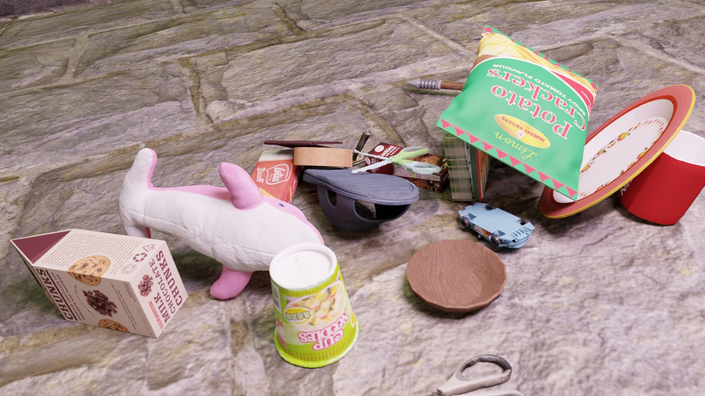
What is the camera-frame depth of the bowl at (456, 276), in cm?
60.5
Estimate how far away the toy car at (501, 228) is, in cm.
67.9
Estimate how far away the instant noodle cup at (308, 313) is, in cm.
55.0
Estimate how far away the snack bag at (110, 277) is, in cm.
62.9
